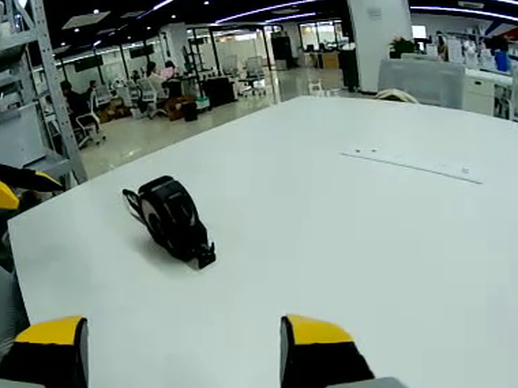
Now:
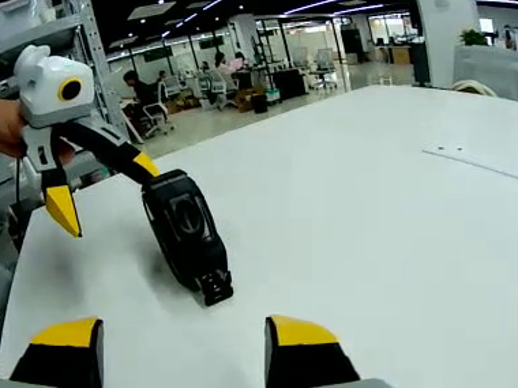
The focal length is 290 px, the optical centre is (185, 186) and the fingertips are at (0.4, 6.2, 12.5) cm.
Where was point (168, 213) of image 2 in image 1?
[167, 205]
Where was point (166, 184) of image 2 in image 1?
[163, 186]
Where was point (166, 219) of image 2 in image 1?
[167, 211]
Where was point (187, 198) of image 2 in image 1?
[180, 195]
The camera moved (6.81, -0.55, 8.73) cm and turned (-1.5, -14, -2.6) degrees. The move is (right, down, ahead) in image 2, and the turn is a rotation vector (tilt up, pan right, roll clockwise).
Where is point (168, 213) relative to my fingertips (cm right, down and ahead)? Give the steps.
In image 1: (167, 205)
Lens distortion: small
With the camera's turn undone = (167, 205) rotated by (1.5, 14, 2.6) degrees = (238, 198)
Parallax in x = 238 - 168 = 70 px
Pixels from centre = 238 - 185 = 53 px
Depth = (focal length * move right - pixels from centre * move ahead) / parallax = (290 * 6.81 - 53 * 8.73) / 70 = (1974.9 - 462.69) / 70 = 1512.21 / 70 = 21.6 cm
Right of the camera = (x - centre x) * depth / focal length = (168 - 185) * 21.6 / 290 = -1.3 cm
Down from the camera = (y - centre y) * depth / focal length = (213 - 186) * 21.6 / 290 = 2.0 cm
Offset = (right, down, depth) - fingertips = (-1.3, 2.0, 21.6) - (0.4, 6.2, 12.5) = (-1.7, -4.2, 9.1) cm
Between the fingers? no
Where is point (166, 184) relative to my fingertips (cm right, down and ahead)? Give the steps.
In image 1: (163, 186)
Lens distortion: small
With the camera's turn undone = (163, 186) rotated by (1.5, 14, 2.6) degrees = (235, 179)
Parallax in x = 235 - 166 = 69 px
Pixels from centre = 235 - 185 = 50 px
Depth = (focal length * move right - pixels from centre * move ahead) / parallax = (290 * 6.81 - 50 * 8.73) / 69 = (1974.9 - 436.5) / 69 = 1538.4 / 69 = 22.3 cm
Right of the camera = (x - centre x) * depth / focal length = (166 - 185) * 22.3 / 290 = -1.5 cm
Down from the camera = (y - centre y) * depth / focal length = (184 - 186) * 22.3 / 290 = -0.2 cm
Offset = (right, down, depth) - fingertips = (-1.5, -0.2, 22.3) - (0.4, 6.2, 12.5) = (-1.9, -6.4, 9.8) cm
Between the fingers? no
